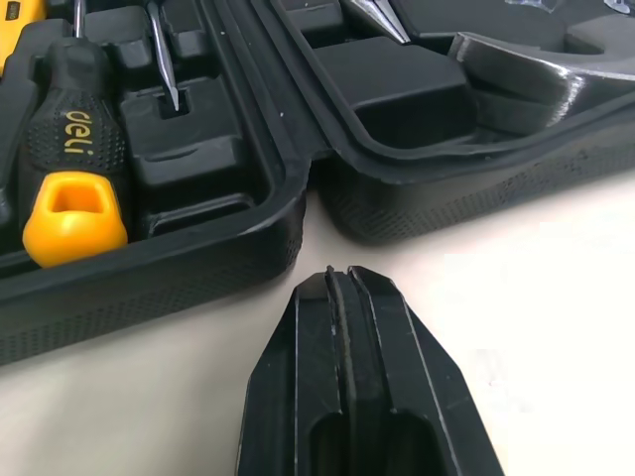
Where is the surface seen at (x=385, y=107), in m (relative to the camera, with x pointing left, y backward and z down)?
(-0.018, -0.105, -0.036)

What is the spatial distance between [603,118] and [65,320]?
0.425 ft

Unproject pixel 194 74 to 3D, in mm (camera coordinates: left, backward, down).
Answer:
(42, -133, -57)

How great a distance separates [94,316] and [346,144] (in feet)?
0.216

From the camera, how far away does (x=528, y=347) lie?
9.0 cm

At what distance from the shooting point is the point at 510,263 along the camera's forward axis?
10.3 centimetres

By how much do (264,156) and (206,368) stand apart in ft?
0.164

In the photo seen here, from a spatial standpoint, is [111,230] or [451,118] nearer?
[111,230]

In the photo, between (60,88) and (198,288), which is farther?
(60,88)

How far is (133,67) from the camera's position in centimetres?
13.1

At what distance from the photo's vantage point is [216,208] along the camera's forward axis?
0.103 meters

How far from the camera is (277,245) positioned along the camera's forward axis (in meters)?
0.081

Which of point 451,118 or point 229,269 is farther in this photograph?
point 451,118

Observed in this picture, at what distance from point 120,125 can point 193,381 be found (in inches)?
2.85

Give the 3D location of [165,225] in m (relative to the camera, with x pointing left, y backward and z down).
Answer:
(0.038, -0.098, -0.003)

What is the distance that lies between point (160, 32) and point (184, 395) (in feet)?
0.414

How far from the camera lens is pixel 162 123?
0.358 ft

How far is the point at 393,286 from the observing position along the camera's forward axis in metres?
0.083

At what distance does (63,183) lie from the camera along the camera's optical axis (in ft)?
0.279

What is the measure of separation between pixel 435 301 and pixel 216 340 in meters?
0.054

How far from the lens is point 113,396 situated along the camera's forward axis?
0.084 metres
